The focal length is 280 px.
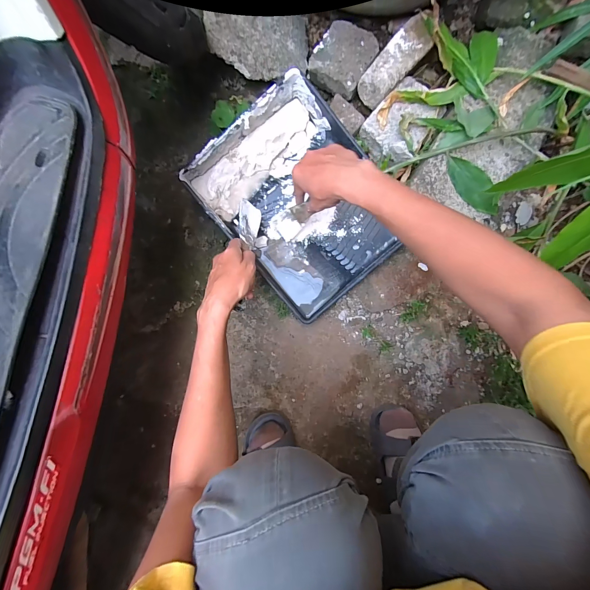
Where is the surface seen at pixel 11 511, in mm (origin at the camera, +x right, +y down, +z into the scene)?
(-215, 164, 212)

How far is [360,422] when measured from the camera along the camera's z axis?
55.4cm

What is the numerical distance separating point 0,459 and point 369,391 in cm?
51.2

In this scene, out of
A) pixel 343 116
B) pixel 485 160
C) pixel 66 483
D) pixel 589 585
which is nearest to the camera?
pixel 589 585

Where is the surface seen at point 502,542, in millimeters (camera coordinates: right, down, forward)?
(133, 158, 179)

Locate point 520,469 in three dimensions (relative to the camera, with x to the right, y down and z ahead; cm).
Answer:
(14.8, 11.4, 18.3)

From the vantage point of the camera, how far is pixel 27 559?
0.22 meters

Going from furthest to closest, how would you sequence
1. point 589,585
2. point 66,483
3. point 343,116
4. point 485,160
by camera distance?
point 343,116, point 485,160, point 66,483, point 589,585

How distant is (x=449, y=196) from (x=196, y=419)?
1.687ft

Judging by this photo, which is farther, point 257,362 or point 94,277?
point 257,362

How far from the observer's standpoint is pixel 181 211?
0.56 m

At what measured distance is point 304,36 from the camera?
0.58 meters

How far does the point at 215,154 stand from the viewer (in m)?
0.50

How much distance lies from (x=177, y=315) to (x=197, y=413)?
0.28 meters

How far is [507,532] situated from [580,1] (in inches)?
30.50

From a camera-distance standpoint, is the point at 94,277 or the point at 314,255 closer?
the point at 94,277

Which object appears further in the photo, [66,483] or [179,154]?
[179,154]

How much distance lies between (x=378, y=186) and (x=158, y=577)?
37.0 cm

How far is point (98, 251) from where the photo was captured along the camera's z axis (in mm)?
268

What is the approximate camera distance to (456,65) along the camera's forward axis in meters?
0.49

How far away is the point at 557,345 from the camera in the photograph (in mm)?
200

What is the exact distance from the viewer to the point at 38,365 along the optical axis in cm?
23.4

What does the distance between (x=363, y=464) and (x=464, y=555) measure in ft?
1.26
